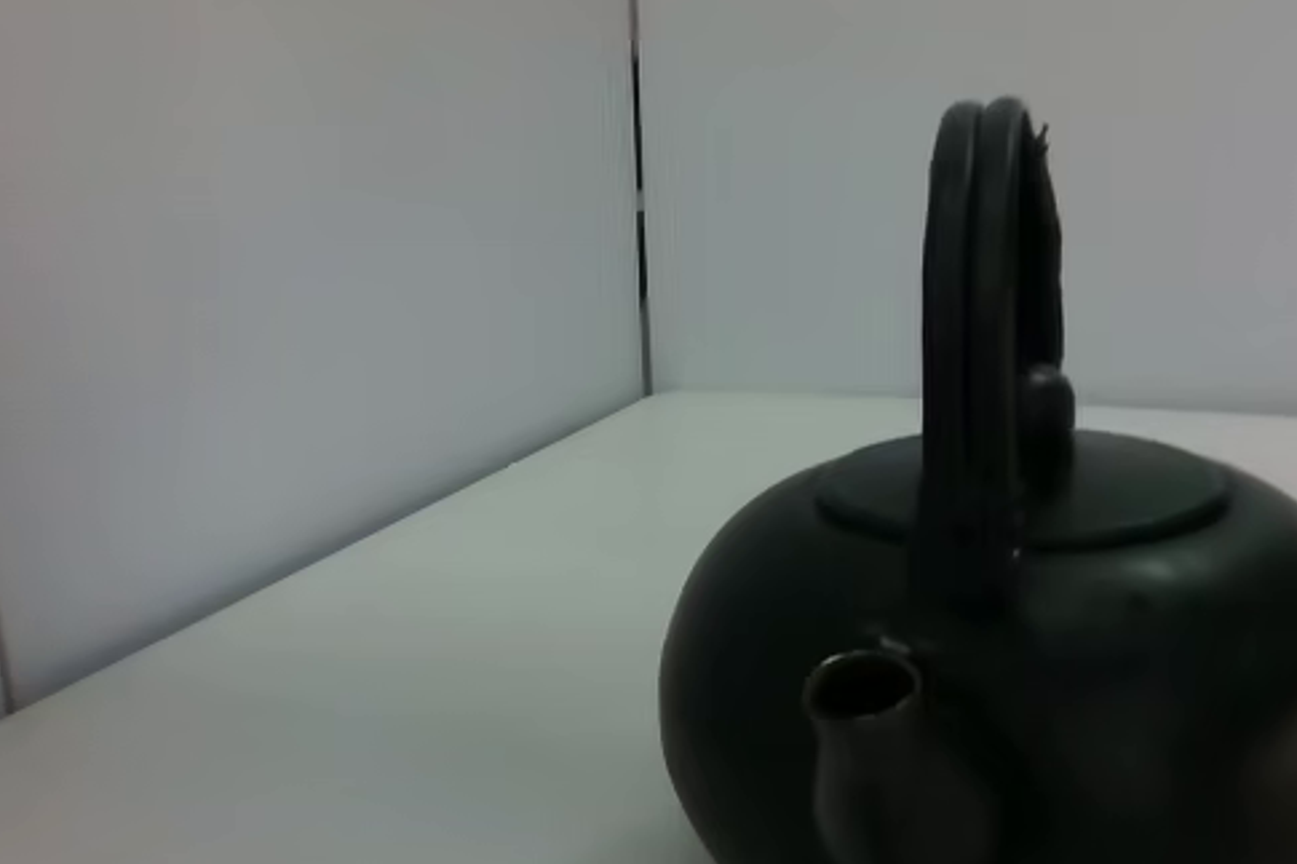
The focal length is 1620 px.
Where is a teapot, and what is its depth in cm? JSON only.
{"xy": [1049, 728], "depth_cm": 26.5}
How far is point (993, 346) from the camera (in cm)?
26.0
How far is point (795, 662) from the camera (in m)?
0.29
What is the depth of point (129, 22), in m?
0.49
